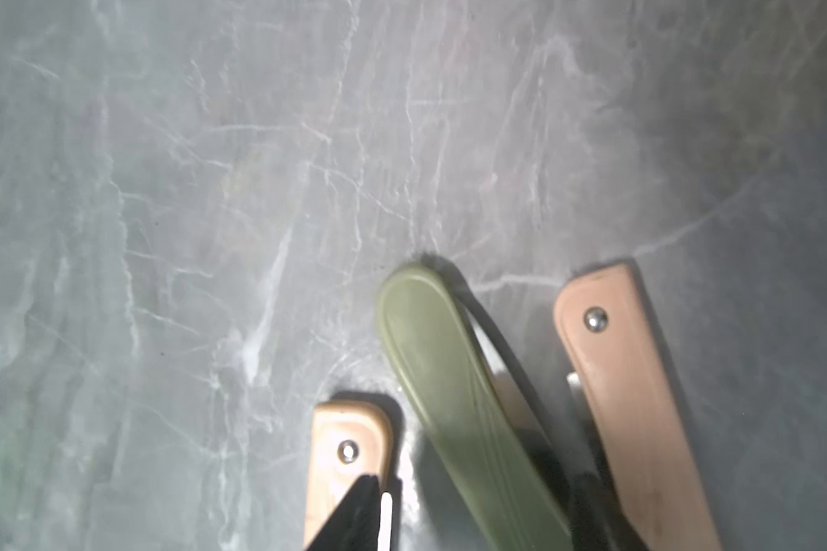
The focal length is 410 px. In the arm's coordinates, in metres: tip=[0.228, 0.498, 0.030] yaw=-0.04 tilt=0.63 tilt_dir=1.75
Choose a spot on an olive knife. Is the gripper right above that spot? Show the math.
Olive knife: at (460, 401)
Going straight down, the gripper lands at: (469, 485)
Offset right in the image ≈ -0.002 m
Offset up in the image ≈ 0.019 m
Image right, in the arm's axes = (cos(yaw), sin(yaw)) = (cos(-0.04), sin(-0.04)) = (0.999, -0.040)
Image up, in the arm's axes = (-sin(yaw), cos(yaw)) = (0.040, 0.999)
Move = offset right × image right + offset up × image up = -0.002 × (0.999, -0.040) + 0.019 × (0.040, 0.999) = (-0.001, 0.019) m
Target = tip + move = (0.228, 0.498) + (-0.001, 0.019) = (0.227, 0.517) m
Length of the move = √((-0.001)² + 0.019²) = 0.019 m
Lined up (within 0.02 m)? 0.019 < 0.02, so yes
